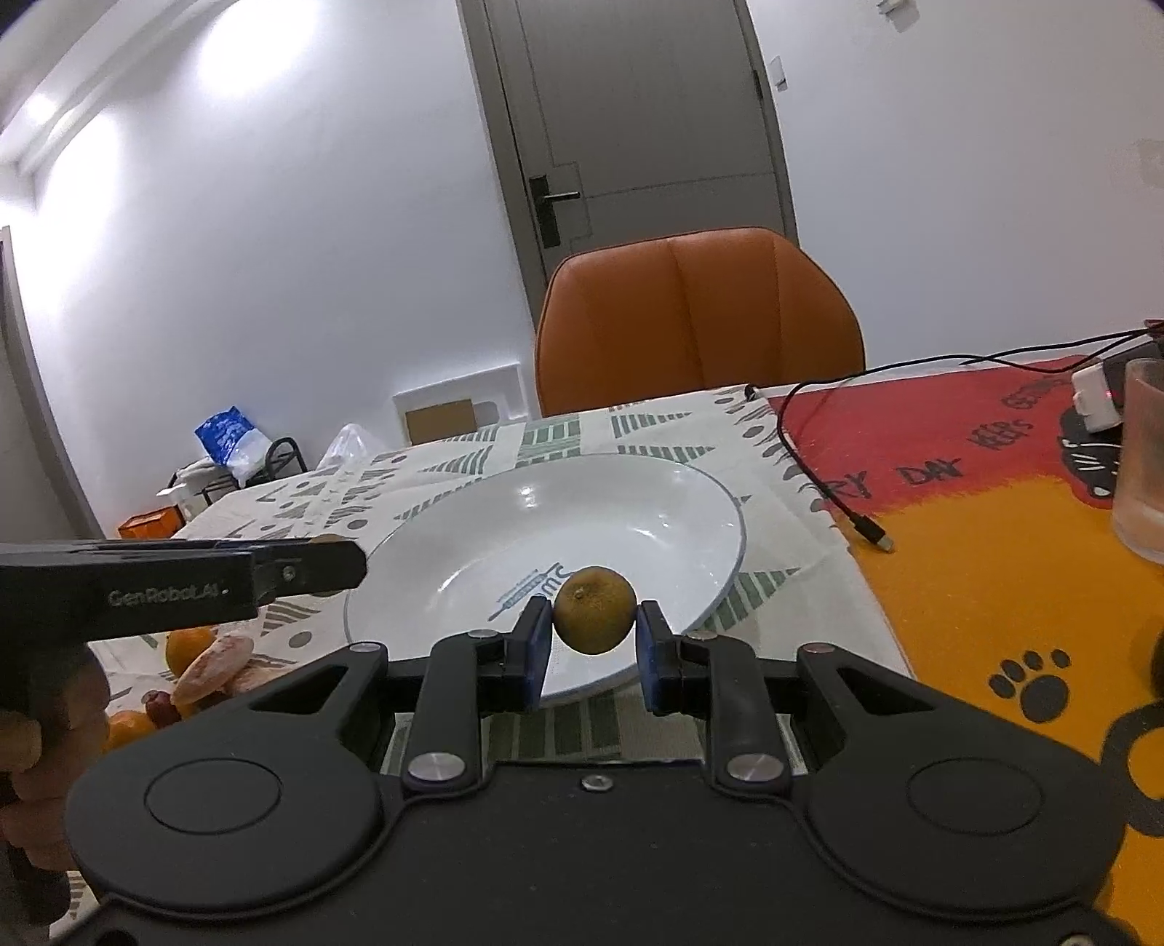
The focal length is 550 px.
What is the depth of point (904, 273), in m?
0.982
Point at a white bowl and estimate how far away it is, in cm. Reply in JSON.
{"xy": [463, 566], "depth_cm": 32.0}
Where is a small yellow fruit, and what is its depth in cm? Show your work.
Position in the image: (596, 602)
Edges: (577, 650), (611, 570)
Span in pixels = √((611 - 577)² + (650 - 570)²) = 87 px
Real span ≈ 2.2 cm
Depth = focal length · real span / span in pixels = 550 · 2.2 / 87 = 13.9 cm
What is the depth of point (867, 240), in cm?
109.8
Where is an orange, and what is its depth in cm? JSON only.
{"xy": [183, 645], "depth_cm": 25.4}
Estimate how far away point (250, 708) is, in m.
0.062
